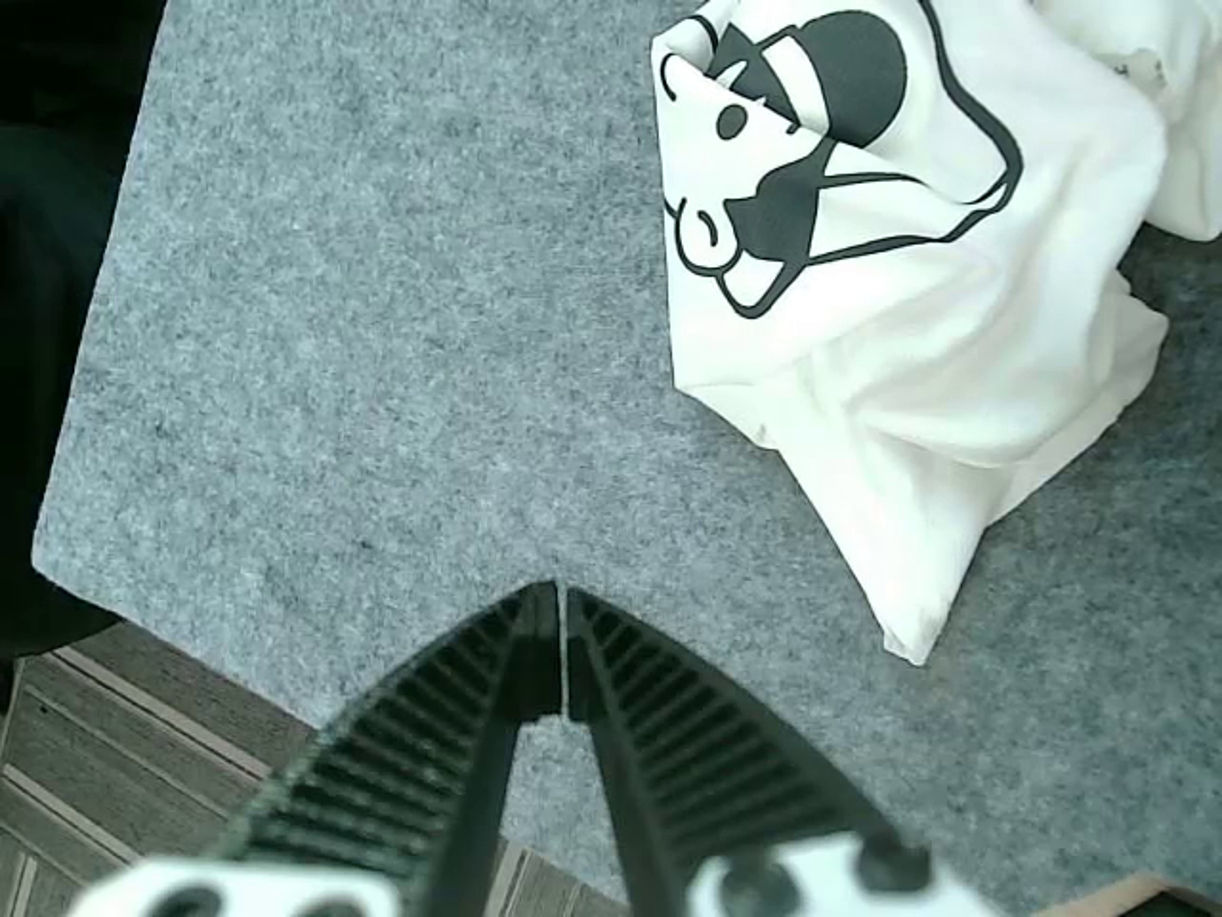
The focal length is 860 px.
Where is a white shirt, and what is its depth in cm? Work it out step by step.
Location: (898, 287)
Endpoints: (671, 332), (1165, 332)
Span in the image = 1165 - 671 = 494 px
Real span ≈ 13.3 cm
Depth = focal length × real span / span in the image = 860 × 13.3 / 494 = 23.2 cm
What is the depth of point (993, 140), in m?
0.215
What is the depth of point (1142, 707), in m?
0.246
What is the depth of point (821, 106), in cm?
23.0
